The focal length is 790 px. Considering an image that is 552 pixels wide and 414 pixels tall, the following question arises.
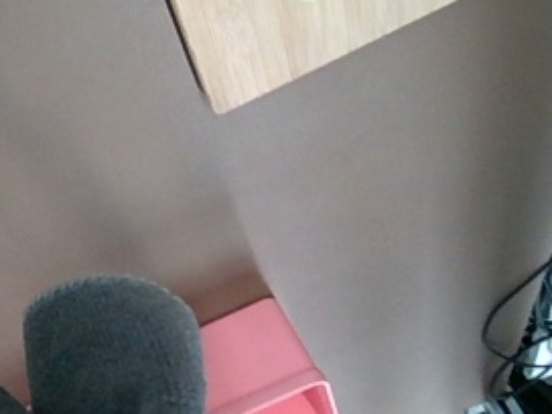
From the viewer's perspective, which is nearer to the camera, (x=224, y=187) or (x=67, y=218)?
(x=67, y=218)

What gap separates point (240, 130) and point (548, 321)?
26.87 inches

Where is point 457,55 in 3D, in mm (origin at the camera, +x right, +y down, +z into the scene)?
(120, -100, 579)

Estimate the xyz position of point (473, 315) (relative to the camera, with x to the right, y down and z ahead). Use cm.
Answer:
(22.8, 12.9, 95.8)

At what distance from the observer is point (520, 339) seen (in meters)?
1.080

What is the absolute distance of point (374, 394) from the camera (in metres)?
1.045

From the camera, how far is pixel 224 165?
0.561 meters

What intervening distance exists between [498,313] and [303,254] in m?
0.378

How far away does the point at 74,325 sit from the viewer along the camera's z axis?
0.643ft

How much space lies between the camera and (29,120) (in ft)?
1.491

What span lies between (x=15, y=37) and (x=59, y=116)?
6.4cm

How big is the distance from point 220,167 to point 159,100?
87 millimetres

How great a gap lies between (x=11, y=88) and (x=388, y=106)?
0.899ft

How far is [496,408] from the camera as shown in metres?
1.268

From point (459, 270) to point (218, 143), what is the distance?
39.6 cm

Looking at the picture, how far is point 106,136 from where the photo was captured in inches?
19.37

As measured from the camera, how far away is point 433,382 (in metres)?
1.087

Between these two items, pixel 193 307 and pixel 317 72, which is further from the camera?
pixel 193 307

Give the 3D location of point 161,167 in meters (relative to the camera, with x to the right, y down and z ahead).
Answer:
(-0.078, -0.026, 0.535)

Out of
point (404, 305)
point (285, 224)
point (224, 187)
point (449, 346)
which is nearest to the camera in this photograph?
point (224, 187)

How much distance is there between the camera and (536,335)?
3.597ft

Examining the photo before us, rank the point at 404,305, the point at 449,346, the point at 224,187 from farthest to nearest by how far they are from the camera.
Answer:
the point at 449,346 → the point at 404,305 → the point at 224,187

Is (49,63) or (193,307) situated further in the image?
(193,307)
